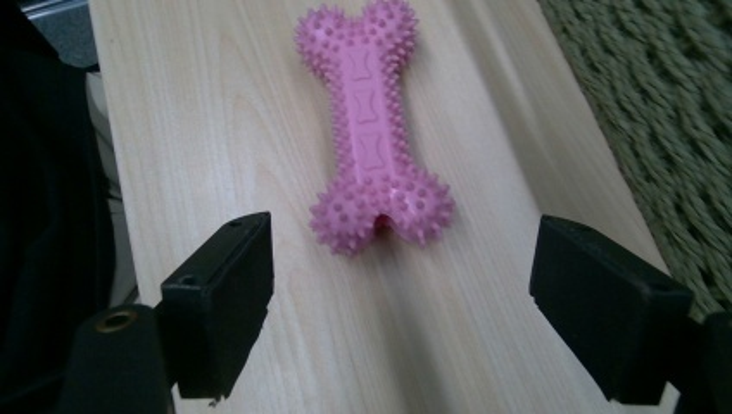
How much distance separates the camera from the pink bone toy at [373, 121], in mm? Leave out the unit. 156
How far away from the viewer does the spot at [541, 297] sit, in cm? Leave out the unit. 9.3
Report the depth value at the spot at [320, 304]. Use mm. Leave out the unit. 166
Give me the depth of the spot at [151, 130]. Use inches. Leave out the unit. 7.6
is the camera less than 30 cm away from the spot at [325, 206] Yes
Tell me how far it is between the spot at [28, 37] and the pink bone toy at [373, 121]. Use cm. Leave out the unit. 47.9
